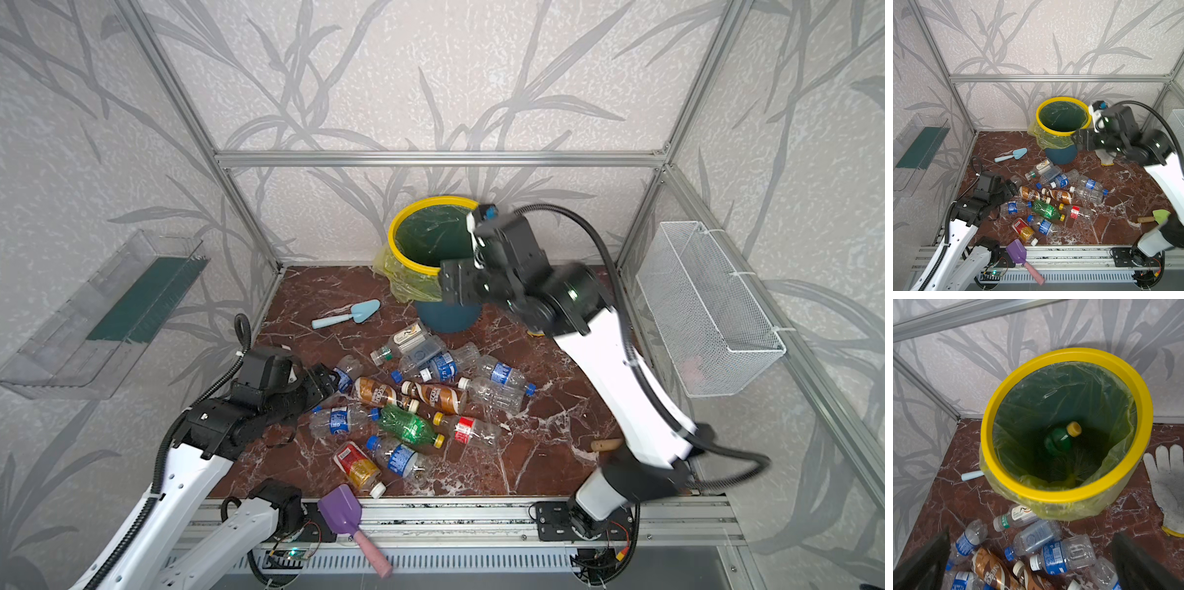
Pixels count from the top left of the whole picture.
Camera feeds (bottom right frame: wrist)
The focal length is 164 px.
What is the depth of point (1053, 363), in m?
0.336
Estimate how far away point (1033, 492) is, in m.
0.229
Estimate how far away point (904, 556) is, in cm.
58.8
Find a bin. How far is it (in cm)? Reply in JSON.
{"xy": [1053, 494], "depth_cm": 21.9}
